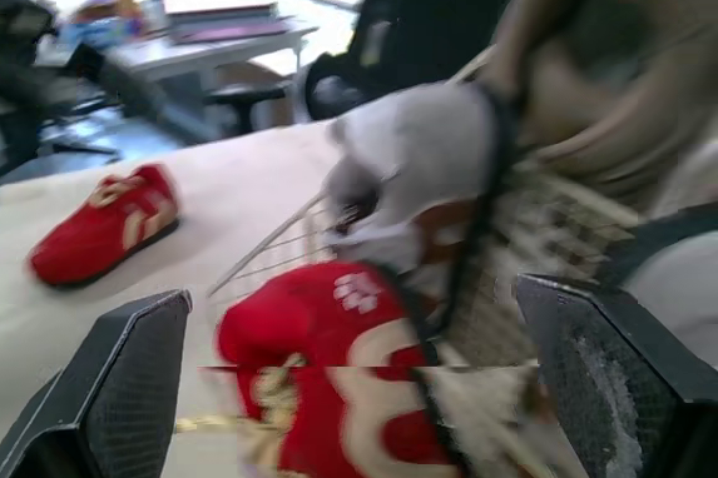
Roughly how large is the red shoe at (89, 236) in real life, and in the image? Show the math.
Actual size ≈ 16.2 cm
Opposite edges: (34, 272), (171, 184)
Size in the image = √((171 − 34)² + (272 − 184)²) = 163 px
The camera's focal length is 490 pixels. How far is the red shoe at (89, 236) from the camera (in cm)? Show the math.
Depth = focal length × actual size ÷ size in the image = 490 × 16.2 ÷ 163 = 48.7 cm
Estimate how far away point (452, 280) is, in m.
0.234
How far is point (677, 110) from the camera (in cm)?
15.6
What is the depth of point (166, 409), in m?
0.086
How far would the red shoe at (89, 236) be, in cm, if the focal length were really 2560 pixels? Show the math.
Depth = focal length × actual size ÷ size in the image = 2560 × 16.2 ÷ 163 = 254.4 cm
